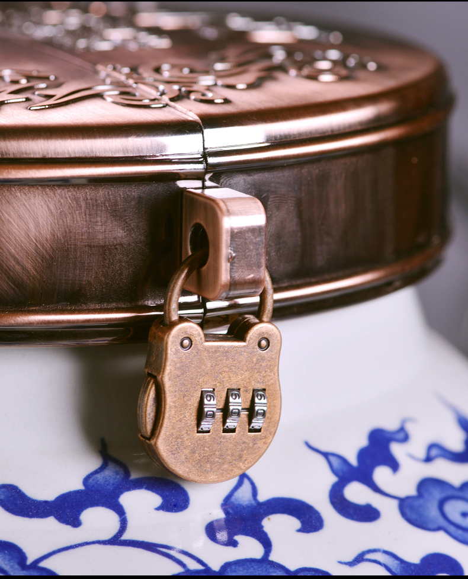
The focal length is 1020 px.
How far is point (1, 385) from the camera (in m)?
0.201
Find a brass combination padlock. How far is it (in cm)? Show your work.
Location: (209, 390)
Endpoints: (202, 252), (202, 481)
Span in the image = 481 - 252 = 229 px
Actual span: about 4.3 cm
Depth = focal length * actual span / span in the image = 1020 * 4.3 / 229 = 19.2 cm
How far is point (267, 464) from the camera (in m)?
0.214
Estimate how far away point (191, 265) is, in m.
0.187
